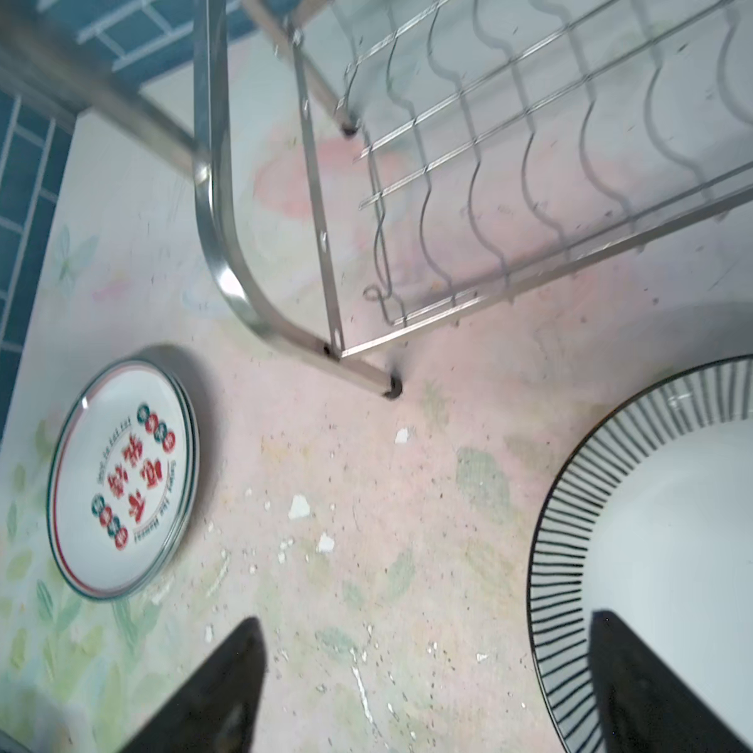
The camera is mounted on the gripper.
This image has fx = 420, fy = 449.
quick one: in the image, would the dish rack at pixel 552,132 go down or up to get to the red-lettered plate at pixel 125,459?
Down

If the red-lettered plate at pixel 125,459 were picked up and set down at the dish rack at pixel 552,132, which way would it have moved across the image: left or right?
Right

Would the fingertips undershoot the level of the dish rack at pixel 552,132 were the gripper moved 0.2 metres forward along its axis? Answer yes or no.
Yes

